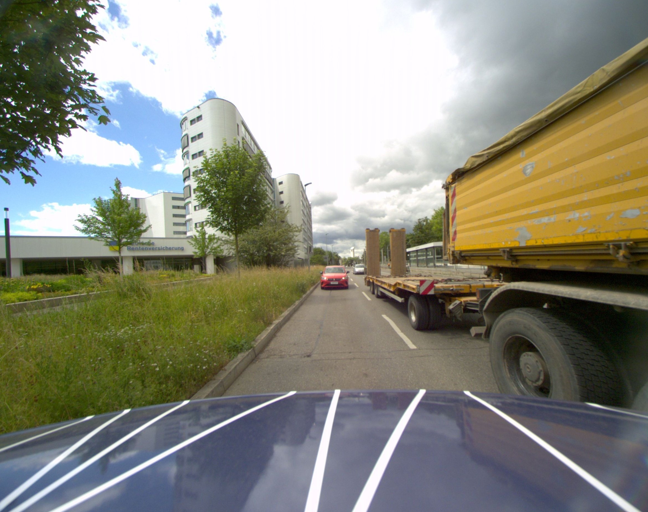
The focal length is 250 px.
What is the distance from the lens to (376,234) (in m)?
14.1

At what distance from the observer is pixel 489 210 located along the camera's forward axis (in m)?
2.47

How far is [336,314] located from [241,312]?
3103 mm

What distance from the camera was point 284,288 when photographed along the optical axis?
35.0 feet

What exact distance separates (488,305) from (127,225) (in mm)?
20150

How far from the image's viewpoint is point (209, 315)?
5.91 m

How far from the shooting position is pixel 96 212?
16271mm

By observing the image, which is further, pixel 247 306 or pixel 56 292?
pixel 56 292

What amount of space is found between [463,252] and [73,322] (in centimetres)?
684

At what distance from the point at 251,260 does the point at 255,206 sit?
35.4 feet

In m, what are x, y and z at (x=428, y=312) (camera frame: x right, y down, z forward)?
(2.15, 1.16, 4.99)

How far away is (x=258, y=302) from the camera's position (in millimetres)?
7591

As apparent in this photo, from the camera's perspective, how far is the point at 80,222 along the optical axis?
15661 mm

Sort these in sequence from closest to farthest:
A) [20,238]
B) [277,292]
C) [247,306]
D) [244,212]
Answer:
[247,306]
[277,292]
[244,212]
[20,238]

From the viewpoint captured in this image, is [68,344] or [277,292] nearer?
[68,344]

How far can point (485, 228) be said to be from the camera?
2.56 metres

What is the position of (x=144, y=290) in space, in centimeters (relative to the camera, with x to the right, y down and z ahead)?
(-425, 85, 624)

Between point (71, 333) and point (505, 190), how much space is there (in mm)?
7302

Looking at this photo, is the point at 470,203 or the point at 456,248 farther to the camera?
the point at 456,248

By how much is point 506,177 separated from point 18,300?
16.4m

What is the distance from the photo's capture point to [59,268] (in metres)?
49.6

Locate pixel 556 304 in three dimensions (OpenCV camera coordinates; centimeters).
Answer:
(200, 42, 203)

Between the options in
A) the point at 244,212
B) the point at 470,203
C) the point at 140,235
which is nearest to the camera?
the point at 470,203
